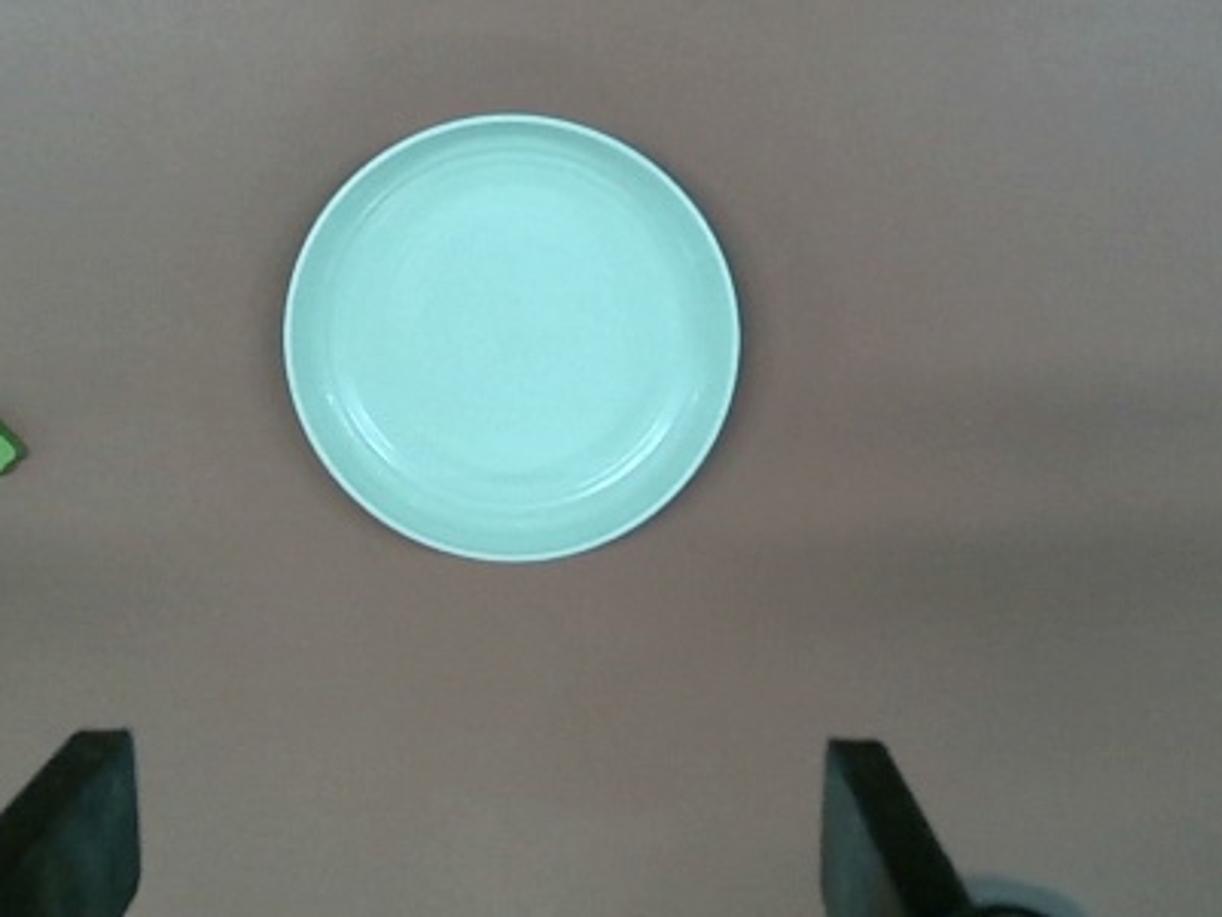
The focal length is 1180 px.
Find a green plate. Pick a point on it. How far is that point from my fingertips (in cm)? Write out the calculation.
Where the fingertips would meet: pixel (490, 766), depth ≈ 16.4 cm
Green plate: pixel (507, 339), depth ≈ 53.1 cm
Forward = object depth - fingertip depth = 53.1 - 16.4 = 36.7 cm
Right of the fingertips ≈ -1.7 cm
Down from the fingertips ≈ -5.8 cm
Straight-line distance = sqrt(forward^2 + right^2 + down^2) = sqrt(36.7^2 + (-1.7)^2 + (-5.8)^2) = 37.2 cm
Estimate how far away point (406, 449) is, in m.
0.539
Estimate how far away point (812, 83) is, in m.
0.517
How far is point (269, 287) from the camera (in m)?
0.533
